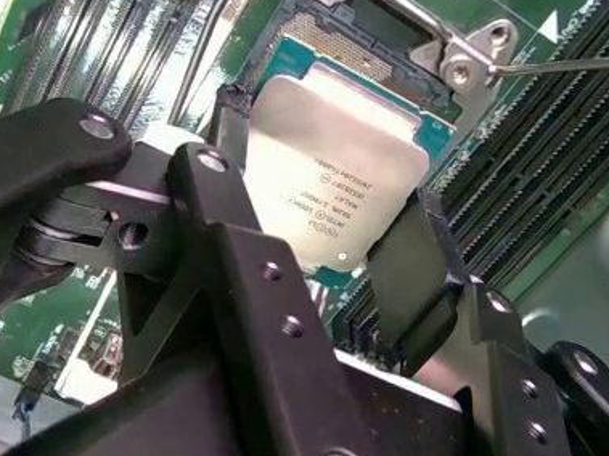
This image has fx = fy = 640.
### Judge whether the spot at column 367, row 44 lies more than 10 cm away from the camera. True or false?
true

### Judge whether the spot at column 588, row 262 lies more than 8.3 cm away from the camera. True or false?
true

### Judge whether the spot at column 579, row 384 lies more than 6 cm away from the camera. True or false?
true

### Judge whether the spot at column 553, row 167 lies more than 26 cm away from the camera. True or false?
false

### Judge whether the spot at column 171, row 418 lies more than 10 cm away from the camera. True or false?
false

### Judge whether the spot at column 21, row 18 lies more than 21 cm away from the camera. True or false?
false

